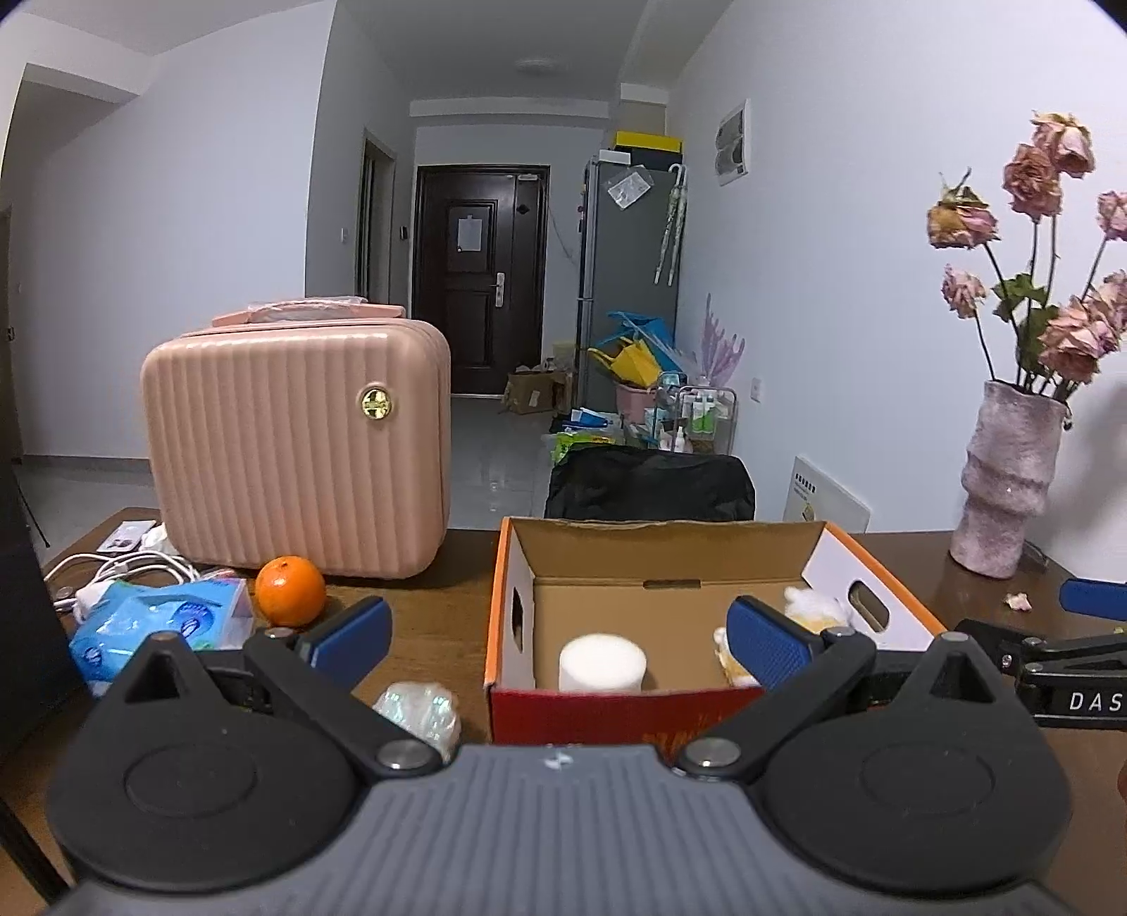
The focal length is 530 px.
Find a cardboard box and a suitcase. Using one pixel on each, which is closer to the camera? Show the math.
Cardboard box: at (530, 392), depth ≈ 423.0 cm
Suitcase: at (299, 424), depth ≈ 40.5 cm
Comparison: 40.5 < 423.0
Closer to the camera: suitcase
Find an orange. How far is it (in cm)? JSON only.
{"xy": [287, 586], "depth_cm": 38.1}
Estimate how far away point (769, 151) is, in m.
1.567
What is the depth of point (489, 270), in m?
4.411
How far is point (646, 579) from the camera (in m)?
0.501
